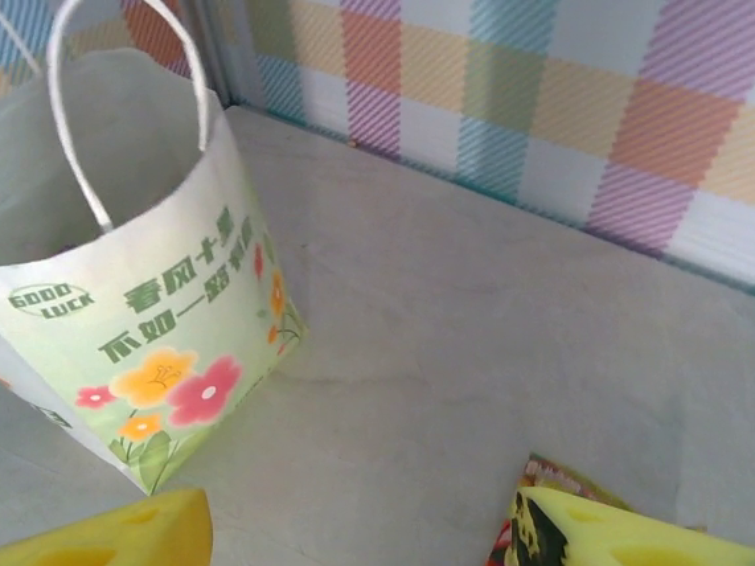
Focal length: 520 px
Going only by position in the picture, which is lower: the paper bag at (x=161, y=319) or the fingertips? the fingertips
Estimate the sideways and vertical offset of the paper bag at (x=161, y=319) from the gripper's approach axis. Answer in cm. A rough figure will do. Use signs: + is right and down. [-11, 6]
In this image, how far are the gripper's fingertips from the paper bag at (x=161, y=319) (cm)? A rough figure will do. 24
